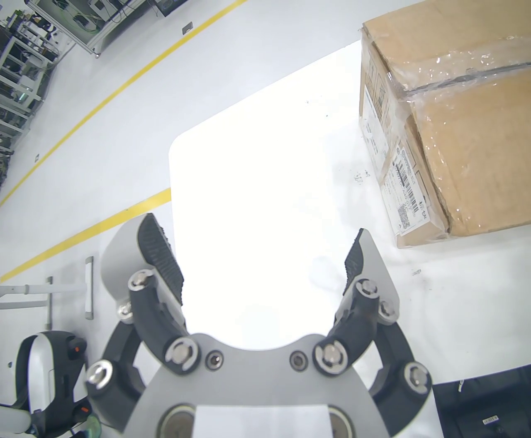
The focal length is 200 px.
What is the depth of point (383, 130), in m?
0.223
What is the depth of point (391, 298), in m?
0.081
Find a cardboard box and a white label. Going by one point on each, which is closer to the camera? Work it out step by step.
Cardboard box: at (445, 93), depth: about 15.1 cm
White label: at (406, 207), depth: about 20.7 cm
Comparison: 15.1 < 20.7
Answer: cardboard box
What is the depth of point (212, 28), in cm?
156.3
